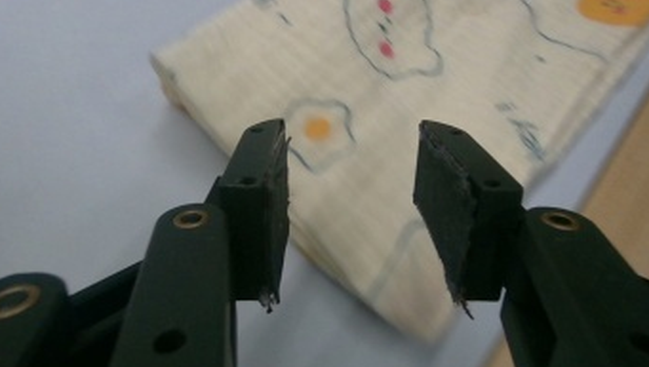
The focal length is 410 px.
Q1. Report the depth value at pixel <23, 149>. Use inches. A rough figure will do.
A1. approx. 6 in

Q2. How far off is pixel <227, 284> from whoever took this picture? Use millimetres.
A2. approx. 61 mm

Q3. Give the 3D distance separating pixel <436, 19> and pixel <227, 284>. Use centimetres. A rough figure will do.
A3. approx. 19 cm

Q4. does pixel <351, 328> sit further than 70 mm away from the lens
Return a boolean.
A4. true

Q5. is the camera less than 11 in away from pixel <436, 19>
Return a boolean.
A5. true

